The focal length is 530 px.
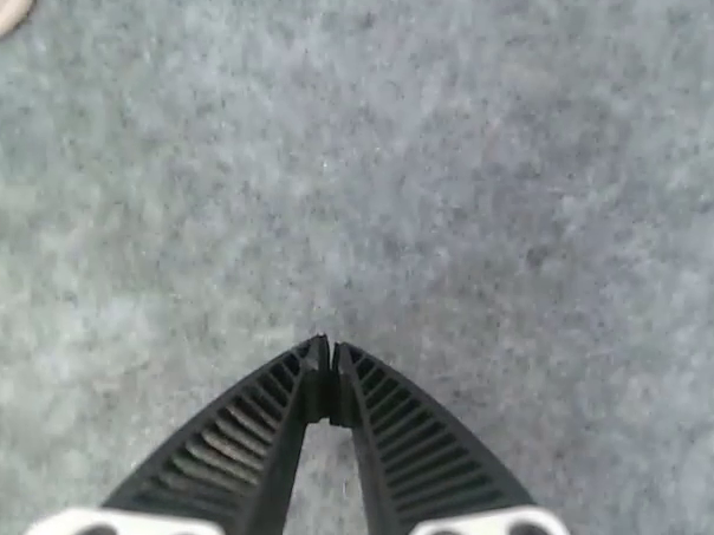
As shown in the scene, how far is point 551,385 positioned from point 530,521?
0.070 metres

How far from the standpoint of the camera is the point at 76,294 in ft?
0.471

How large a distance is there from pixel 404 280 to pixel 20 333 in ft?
0.335

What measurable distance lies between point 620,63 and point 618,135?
0.021m

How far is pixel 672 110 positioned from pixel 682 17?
1.14 inches

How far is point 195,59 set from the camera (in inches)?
5.97

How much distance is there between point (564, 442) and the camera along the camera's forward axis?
13.8cm

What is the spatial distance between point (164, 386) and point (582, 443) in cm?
11.0

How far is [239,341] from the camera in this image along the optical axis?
142 mm

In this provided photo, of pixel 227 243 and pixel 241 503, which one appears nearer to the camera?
pixel 241 503

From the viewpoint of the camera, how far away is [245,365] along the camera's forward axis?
0.462 feet

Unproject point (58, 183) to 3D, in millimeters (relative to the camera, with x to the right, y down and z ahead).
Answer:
(-81, -23, 147)

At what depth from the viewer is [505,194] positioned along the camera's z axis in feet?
0.478

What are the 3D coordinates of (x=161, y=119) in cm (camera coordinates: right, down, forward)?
(-5.4, -4.1, 14.9)

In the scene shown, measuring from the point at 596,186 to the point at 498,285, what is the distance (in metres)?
0.039

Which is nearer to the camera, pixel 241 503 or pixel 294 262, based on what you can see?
pixel 241 503

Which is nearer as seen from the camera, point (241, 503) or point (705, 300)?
point (241, 503)

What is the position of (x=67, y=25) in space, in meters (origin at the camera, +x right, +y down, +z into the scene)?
(-0.081, -0.068, 0.153)

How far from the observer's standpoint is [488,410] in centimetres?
13.9

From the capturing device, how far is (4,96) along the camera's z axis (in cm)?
15.0

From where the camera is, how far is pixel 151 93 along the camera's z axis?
0.494ft
